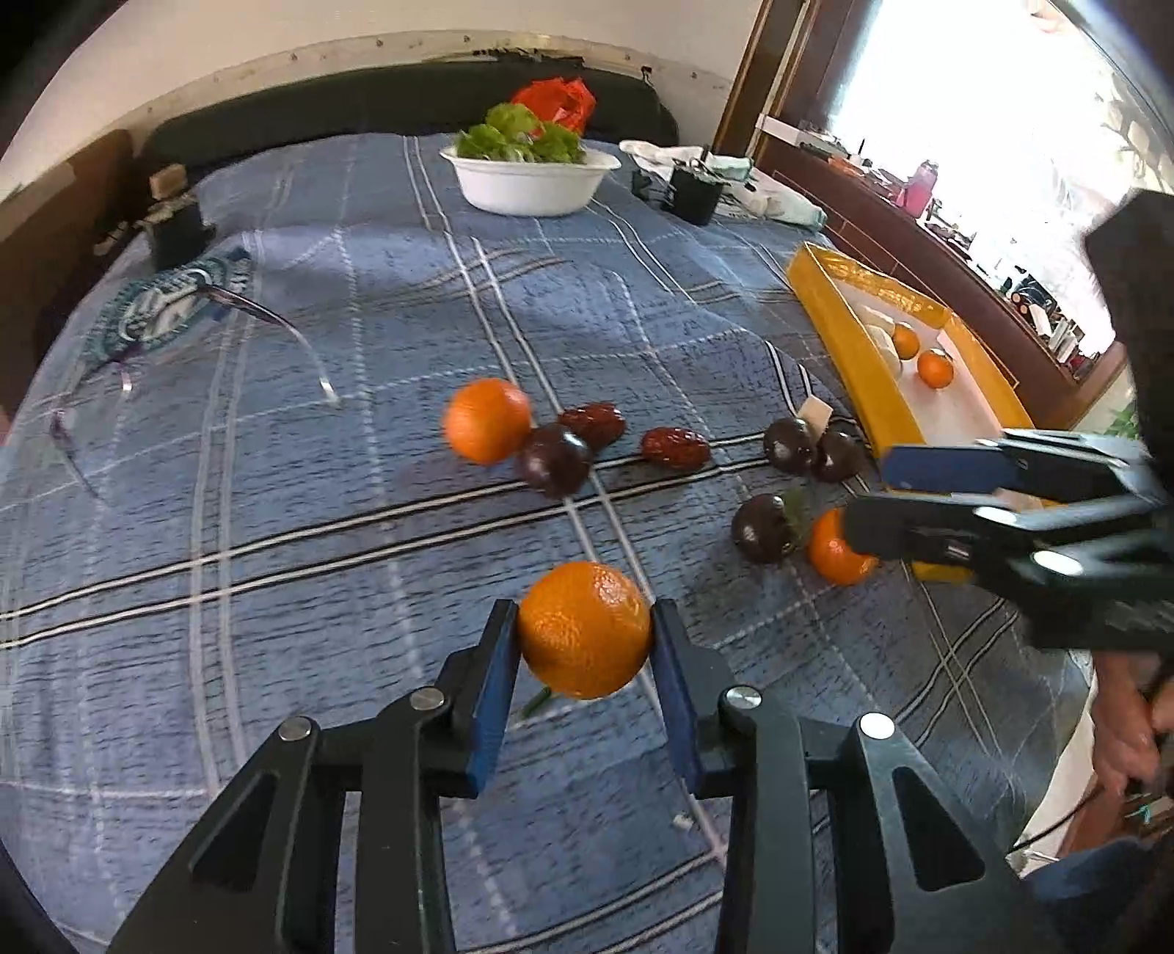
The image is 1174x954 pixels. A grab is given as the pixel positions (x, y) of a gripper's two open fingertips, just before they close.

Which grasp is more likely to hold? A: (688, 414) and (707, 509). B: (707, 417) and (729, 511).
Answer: A

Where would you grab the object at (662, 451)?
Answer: [[666, 423], [678, 489]]

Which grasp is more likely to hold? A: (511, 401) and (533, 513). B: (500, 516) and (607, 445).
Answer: A

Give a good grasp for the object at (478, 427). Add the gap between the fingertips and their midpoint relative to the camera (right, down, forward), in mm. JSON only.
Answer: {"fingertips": [[493, 498], [543, 409]], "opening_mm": 52, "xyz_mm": [-26, -18, 179]}

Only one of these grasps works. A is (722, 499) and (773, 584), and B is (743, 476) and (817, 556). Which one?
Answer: A

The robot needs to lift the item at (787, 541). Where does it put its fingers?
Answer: [[717, 497], [798, 581]]

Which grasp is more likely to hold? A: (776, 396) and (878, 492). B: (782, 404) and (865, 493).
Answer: B

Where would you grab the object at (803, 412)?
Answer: [[768, 397], [865, 509]]

